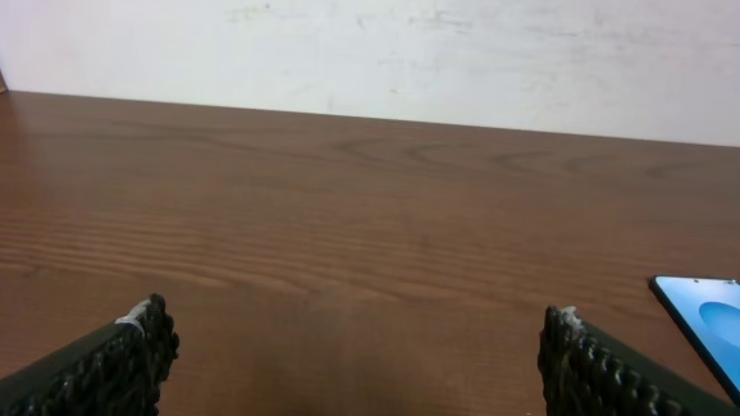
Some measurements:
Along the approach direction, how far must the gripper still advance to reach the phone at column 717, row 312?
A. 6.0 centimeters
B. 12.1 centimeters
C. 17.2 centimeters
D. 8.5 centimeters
C. 17.2 centimeters

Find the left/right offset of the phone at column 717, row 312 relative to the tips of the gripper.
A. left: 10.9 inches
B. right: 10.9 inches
B. right: 10.9 inches

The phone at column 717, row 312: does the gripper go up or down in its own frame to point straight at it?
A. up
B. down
B. down

